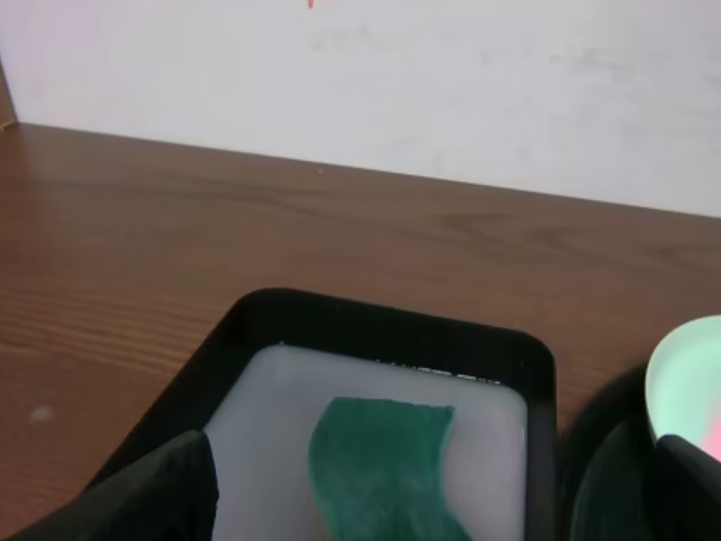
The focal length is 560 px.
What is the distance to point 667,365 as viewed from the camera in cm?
31.3

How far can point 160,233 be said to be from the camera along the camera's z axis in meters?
0.49

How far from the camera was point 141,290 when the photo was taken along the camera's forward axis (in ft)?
1.39

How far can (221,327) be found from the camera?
31.9 cm

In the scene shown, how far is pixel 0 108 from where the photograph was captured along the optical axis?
2.209ft

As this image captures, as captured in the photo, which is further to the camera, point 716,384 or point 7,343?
point 7,343

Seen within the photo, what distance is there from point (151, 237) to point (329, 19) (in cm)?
26.7

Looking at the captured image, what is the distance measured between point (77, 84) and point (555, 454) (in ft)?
2.08

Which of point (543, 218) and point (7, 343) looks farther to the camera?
point (543, 218)

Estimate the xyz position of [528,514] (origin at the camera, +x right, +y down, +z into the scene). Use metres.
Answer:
(0.082, 0.119, 0.262)

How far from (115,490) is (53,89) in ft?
2.30

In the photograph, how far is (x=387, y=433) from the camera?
268mm

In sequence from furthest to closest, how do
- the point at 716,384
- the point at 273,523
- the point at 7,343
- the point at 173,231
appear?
the point at 173,231
the point at 7,343
the point at 716,384
the point at 273,523

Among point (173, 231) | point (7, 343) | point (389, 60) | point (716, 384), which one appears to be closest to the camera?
point (716, 384)

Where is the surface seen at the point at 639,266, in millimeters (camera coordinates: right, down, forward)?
(248, -4, 467)

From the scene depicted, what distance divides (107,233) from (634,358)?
0.43 meters

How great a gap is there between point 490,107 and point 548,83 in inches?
2.42

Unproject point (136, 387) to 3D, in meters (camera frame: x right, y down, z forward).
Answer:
(-0.128, 0.068, 0.341)

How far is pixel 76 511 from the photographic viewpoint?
71 mm

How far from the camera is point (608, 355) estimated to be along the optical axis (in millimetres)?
368

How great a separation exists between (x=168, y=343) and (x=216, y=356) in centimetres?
7.4

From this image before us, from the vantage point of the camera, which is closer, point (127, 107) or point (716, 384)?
point (716, 384)

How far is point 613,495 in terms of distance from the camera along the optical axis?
272 millimetres
